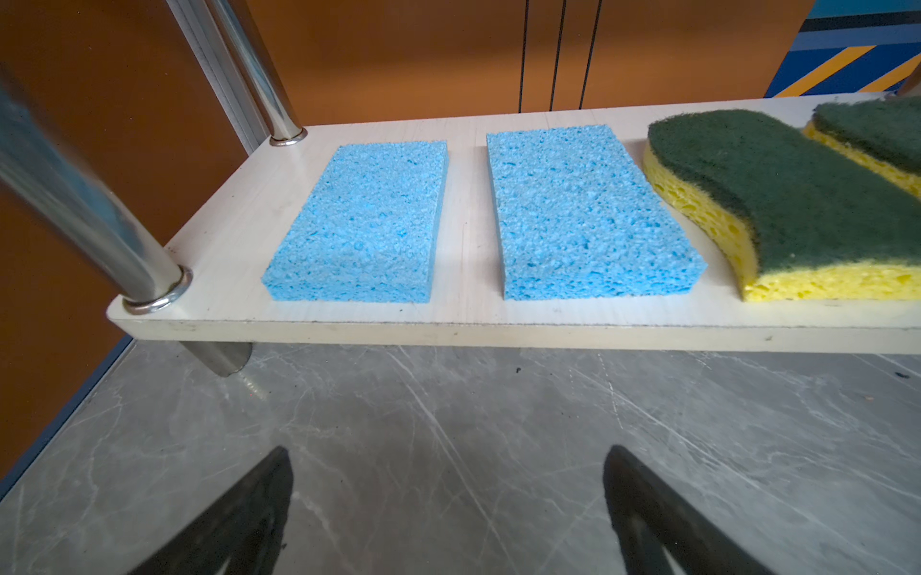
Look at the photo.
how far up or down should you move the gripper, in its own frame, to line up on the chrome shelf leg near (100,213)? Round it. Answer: The gripper's vertical error to the chrome shelf leg near (100,213), expressed in its own frame, is 5 cm up.
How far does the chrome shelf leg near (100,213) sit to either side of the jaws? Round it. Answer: 14 cm to the left to line up with the chrome shelf leg near (100,213).
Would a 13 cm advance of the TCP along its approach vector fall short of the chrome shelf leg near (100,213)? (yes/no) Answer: no
